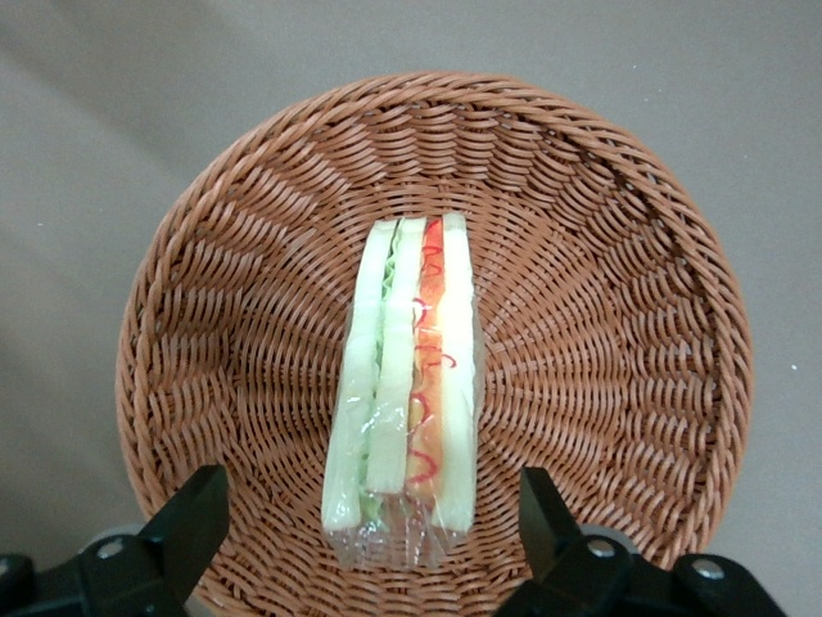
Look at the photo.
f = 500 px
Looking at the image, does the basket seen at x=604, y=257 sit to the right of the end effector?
yep
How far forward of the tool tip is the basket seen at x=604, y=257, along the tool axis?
roughly 11.1 cm
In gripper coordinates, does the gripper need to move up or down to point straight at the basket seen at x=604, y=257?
up
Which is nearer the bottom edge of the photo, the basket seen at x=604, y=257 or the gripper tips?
the gripper tips
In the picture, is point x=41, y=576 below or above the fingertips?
below
